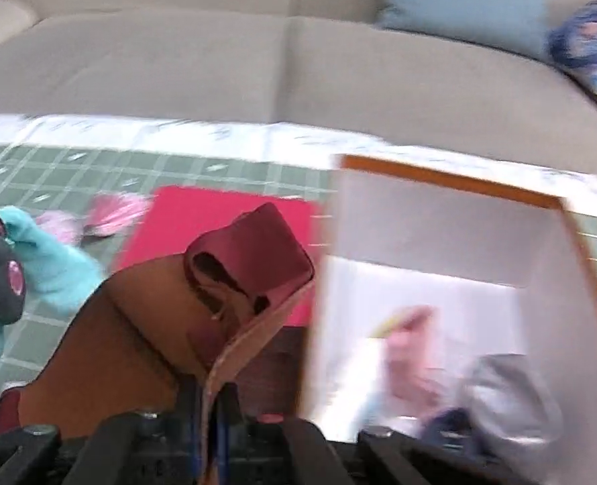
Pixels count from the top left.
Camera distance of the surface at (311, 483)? 67 mm
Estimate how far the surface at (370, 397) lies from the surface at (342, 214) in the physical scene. 187 mm
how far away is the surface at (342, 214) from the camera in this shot 445 mm
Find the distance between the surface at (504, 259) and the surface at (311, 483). 432 mm
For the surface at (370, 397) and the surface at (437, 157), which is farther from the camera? the surface at (437, 157)
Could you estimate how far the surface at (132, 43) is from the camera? 921 mm
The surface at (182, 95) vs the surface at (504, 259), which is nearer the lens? the surface at (504, 259)
